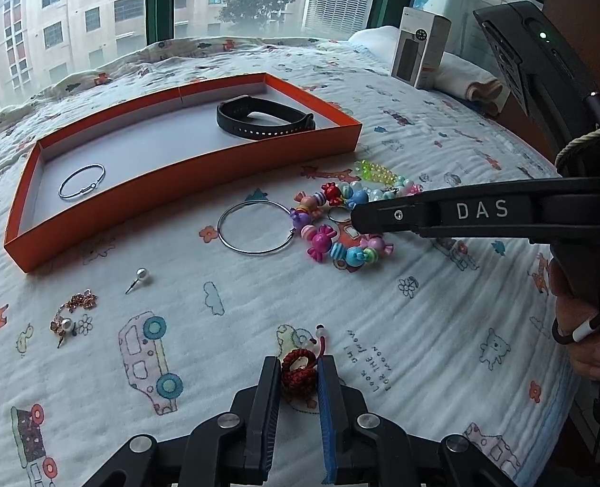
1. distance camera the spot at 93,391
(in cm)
10.1 centimetres from the camera.
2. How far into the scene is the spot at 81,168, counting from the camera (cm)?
It's roughly 21.8 centimetres from the lens.
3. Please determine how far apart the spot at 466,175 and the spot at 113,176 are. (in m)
Around 0.346 metres.
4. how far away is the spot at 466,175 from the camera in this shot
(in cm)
The depth is 27.7 centimetres.
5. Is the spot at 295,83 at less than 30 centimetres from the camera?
no
